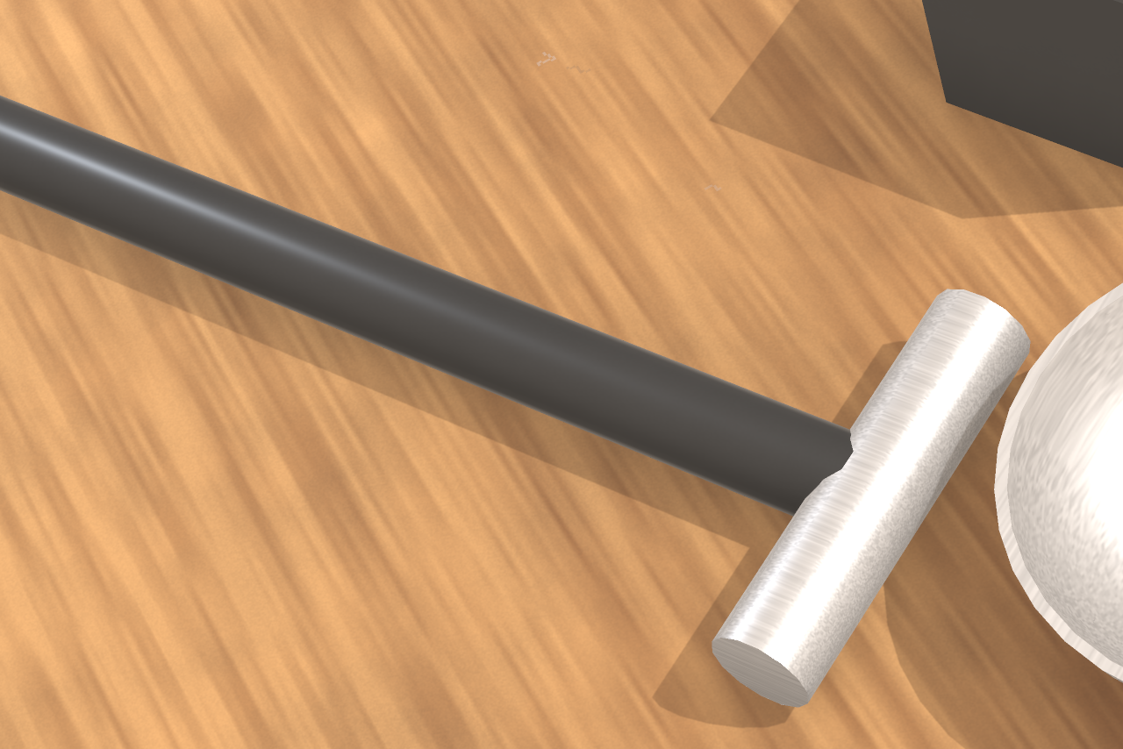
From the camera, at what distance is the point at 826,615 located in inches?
32.14

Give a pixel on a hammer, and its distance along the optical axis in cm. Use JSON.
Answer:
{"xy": [588, 381], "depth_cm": 86.9}

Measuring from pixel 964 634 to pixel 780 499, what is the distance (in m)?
0.06

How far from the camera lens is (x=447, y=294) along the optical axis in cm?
89.4

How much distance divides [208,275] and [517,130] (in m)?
0.09

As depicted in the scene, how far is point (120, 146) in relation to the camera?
95.6 cm

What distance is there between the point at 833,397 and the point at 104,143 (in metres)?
0.22

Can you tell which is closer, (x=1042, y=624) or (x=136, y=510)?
(x=1042, y=624)

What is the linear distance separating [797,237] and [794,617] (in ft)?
0.44

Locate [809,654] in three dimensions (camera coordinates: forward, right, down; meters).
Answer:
(0.813, 0.058, 0.066)

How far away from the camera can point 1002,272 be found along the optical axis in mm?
887

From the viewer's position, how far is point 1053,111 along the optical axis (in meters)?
0.89

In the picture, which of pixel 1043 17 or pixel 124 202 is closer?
pixel 1043 17

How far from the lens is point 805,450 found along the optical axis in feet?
2.75

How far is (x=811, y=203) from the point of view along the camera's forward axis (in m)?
0.92

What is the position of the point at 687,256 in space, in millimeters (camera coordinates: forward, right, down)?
(915, 33, -31)

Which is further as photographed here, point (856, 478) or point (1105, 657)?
point (856, 478)

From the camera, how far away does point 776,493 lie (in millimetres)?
844
